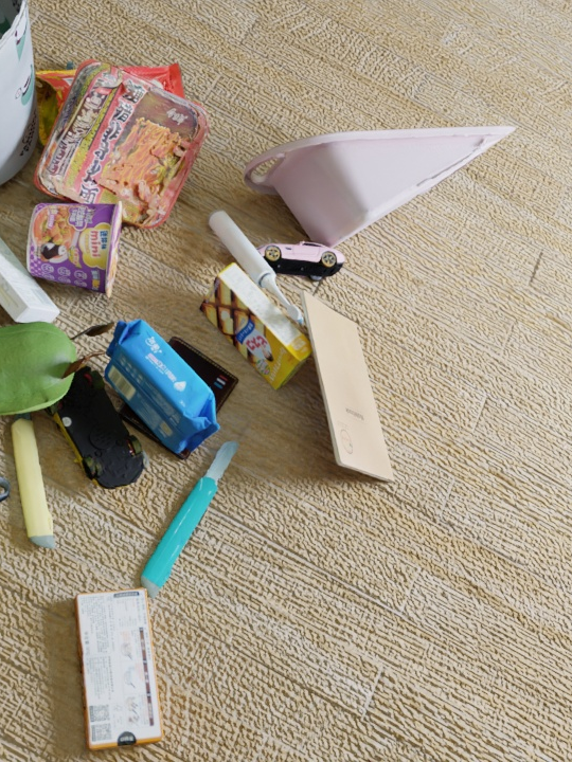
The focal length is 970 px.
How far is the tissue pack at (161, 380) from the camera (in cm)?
105.9
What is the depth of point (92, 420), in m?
1.05
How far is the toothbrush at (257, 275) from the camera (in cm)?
114.9
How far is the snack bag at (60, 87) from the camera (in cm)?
122.6
